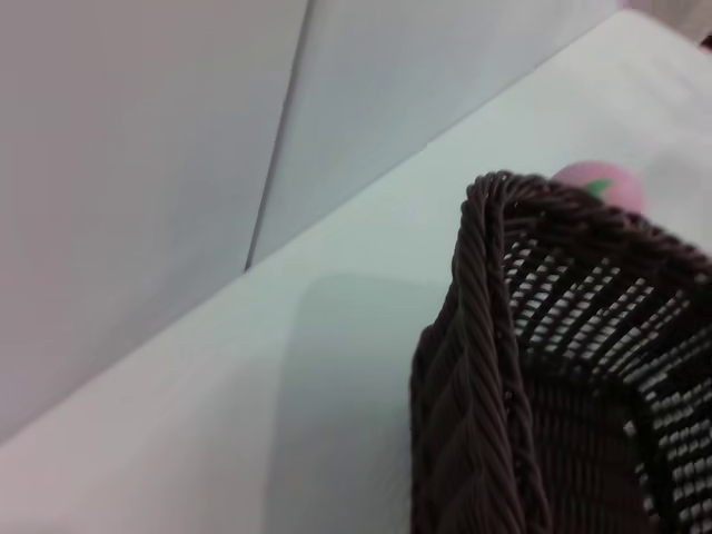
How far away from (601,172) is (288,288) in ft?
0.704

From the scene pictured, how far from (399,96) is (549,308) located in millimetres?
147

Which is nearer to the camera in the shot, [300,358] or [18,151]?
[18,151]

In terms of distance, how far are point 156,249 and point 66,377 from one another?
0.224 feet

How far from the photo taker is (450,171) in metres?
0.484

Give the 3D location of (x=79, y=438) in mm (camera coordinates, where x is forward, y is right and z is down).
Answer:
(294, -116, 73)

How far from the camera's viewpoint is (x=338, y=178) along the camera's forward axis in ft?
1.309

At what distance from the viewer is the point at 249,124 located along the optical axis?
283 mm

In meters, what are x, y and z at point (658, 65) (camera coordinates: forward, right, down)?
(0.688, 0.311, -0.206)

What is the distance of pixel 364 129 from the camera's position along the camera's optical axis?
38.4 centimetres

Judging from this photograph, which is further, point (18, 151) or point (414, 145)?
point (414, 145)

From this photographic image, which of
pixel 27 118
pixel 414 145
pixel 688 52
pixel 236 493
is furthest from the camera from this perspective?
pixel 688 52

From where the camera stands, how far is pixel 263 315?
36.1 centimetres

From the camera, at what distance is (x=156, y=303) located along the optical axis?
12.41 inches

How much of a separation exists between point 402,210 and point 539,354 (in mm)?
130

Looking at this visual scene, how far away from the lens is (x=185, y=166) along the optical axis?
0.870 feet

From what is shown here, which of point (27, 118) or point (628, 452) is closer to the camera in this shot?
point (27, 118)

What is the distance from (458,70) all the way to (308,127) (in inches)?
6.53

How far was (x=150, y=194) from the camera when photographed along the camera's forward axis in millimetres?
258

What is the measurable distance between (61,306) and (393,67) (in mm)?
207

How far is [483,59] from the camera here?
47.4 cm

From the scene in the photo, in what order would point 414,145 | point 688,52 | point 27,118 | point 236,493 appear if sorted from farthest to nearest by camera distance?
1. point 688,52
2. point 414,145
3. point 236,493
4. point 27,118

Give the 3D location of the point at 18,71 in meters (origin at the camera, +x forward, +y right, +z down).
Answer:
(0.179, -0.086, -0.052)
